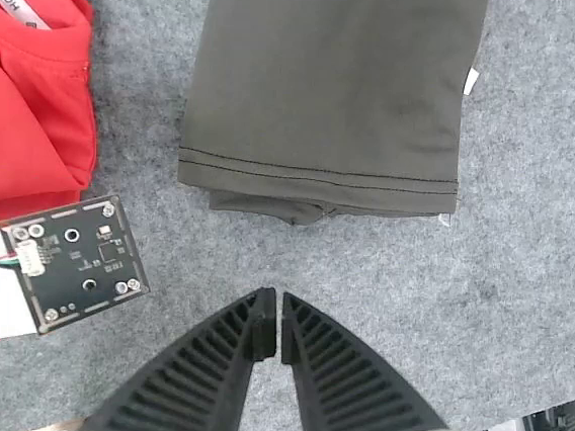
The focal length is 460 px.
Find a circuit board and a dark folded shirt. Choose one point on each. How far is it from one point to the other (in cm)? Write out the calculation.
Circuit board: pixel (71, 263), depth ~ 15.3 cm
Dark folded shirt: pixel (329, 86), depth ~ 25.3 cm
Offset in the image plane ~ 12.8 cm
Depth offset = 25.3 - 15.3 = 10.0 cm
Straight-line distance = sqrt(offset in the image plane**2 + depth offset**2) = sqrt(12.8**2 + 10.0**2) = 16.2 cm
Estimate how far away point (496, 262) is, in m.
0.315
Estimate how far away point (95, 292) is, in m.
0.157
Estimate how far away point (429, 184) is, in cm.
25.4
